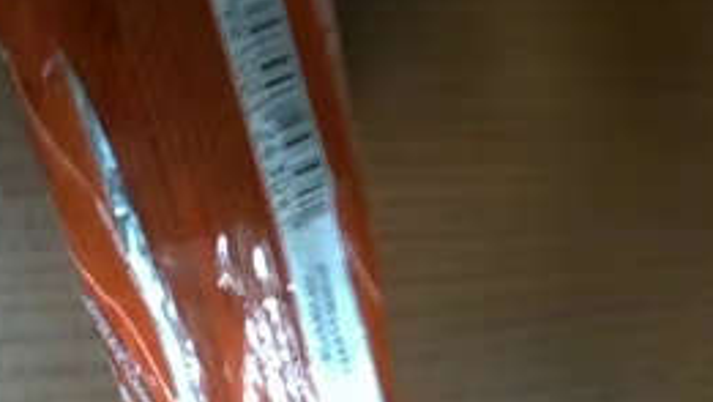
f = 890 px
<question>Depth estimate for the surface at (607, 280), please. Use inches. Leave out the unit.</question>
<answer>7.8</answer>
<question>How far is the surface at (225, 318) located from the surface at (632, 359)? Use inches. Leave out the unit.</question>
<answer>4.9</answer>
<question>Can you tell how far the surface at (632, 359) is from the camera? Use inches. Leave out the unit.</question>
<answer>8.3</answer>
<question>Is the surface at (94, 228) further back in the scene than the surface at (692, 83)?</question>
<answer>no</answer>
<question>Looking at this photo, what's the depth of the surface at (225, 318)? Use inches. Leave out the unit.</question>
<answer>4.6</answer>
